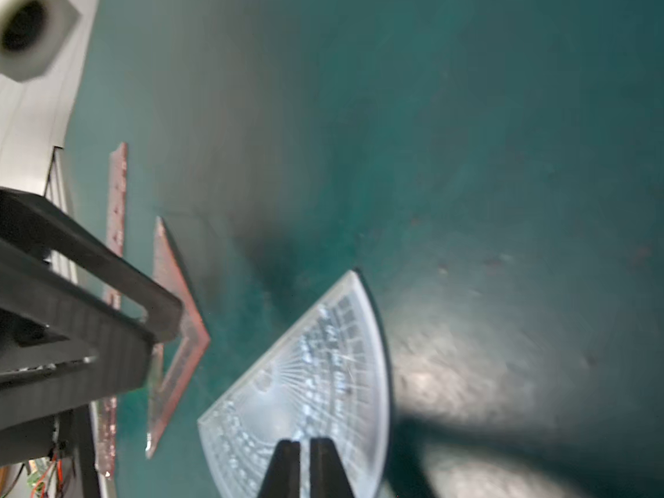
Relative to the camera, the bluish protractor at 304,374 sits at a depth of 13 centimetres.
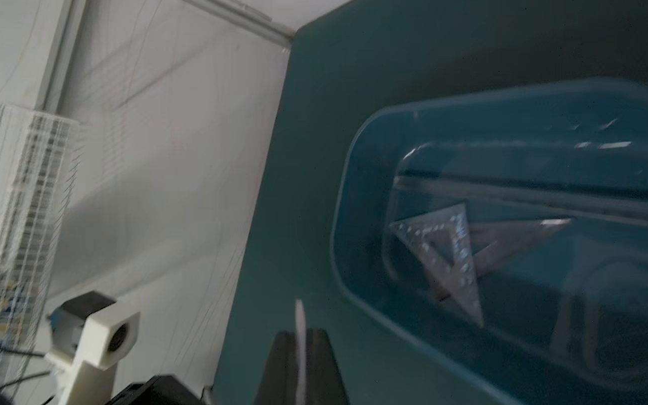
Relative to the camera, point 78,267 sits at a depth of 56 centimetres.
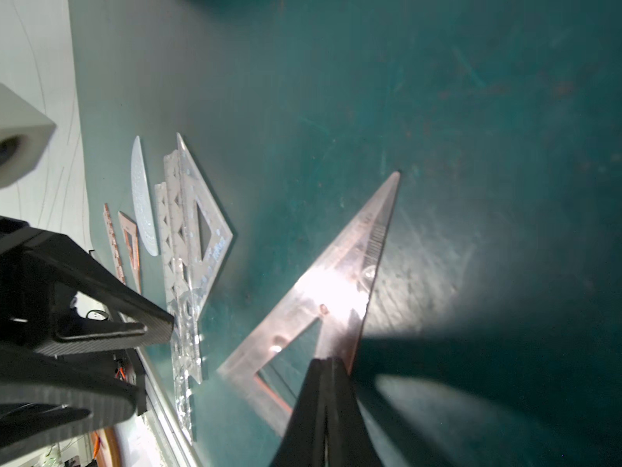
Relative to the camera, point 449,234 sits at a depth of 7 centimetres.
